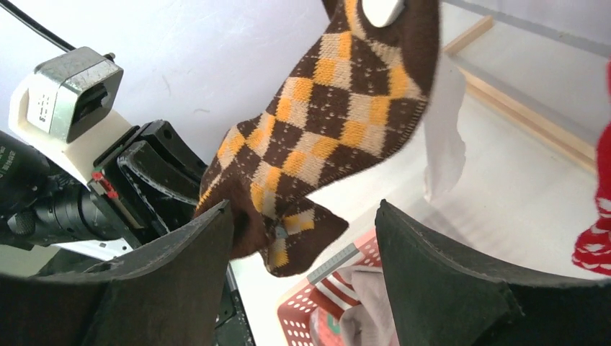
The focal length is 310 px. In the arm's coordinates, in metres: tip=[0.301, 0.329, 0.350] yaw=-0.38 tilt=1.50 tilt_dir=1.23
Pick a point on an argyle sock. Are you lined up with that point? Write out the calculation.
Argyle sock: pixel (338, 120)
Spot straight below the gripper: (433, 316)
Gap right in the image ≈ 0.033 m (measured parallel to the ground, though from here the point appears left of the landing spot)
Gap up in the image ≈ 0.015 m
Image right, in the arm's axes = (cos(yaw), sin(yaw)) = (cos(-0.38), sin(-0.38)) = (0.929, -0.371)
Image up, in the arm's axes = (-sin(yaw), cos(yaw)) = (0.371, 0.929)
Move = gap right × image right + gap up × image up = 0.033 × (0.929, -0.371) + 0.015 × (0.371, 0.929) = (0.036, 0.002) m
New position = tip + move = (0.301, 0.329) + (0.036, 0.002) = (0.337, 0.331) m
Length of the move = √(0.036² + 0.002²) = 0.036 m
Lined up (within 0.02 m)? 0.036 ≥ 0.02, so no
